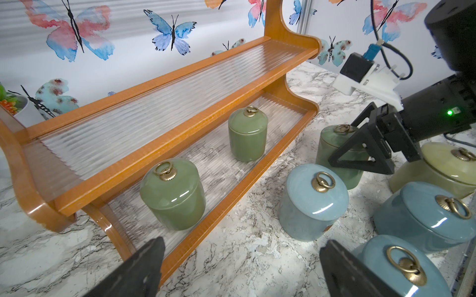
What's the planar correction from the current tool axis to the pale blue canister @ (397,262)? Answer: Right: 15.4 cm, down: 7.7 cm
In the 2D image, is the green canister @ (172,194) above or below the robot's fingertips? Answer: Above
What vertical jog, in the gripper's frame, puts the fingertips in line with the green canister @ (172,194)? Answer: Down: 4.6 cm
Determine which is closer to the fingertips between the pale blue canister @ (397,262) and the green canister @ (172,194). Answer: The green canister
